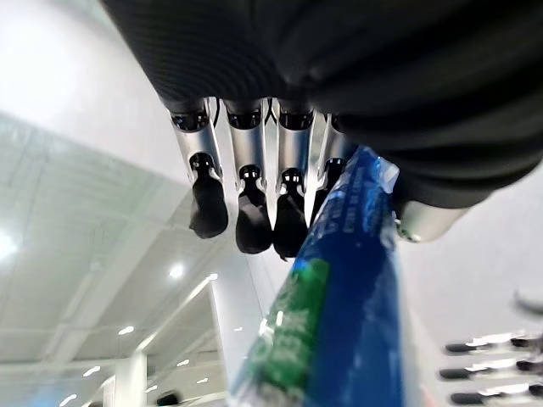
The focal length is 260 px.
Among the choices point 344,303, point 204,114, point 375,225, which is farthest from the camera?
point 204,114

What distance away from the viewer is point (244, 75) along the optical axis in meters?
0.072

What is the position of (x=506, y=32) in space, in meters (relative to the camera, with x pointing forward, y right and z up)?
(0.037, 0.034, 0.028)

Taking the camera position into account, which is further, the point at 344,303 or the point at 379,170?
the point at 379,170

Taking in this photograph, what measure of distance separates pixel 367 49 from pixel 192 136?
106 millimetres

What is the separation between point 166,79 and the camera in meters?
0.081

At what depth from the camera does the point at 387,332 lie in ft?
0.180

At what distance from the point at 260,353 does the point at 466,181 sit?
0.069m

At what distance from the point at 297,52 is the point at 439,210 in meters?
0.070

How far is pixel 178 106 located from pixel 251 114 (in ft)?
0.109

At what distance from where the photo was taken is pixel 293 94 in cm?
7.1

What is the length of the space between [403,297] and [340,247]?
0.022 m

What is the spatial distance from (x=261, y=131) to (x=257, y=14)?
0.084 m

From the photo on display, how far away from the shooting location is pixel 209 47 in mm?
65

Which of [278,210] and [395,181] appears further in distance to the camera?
[278,210]

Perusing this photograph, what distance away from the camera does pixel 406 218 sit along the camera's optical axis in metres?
0.100

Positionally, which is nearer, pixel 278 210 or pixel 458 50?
pixel 458 50

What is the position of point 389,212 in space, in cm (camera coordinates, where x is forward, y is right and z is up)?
(9.5, 4.1, 0.3)

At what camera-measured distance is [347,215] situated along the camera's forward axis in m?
0.089

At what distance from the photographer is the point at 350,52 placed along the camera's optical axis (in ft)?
0.161

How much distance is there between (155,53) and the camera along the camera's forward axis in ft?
0.230

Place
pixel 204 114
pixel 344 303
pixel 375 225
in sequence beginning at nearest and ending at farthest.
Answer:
pixel 344 303 → pixel 375 225 → pixel 204 114

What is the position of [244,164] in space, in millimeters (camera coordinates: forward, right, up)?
(139, -17, 30)
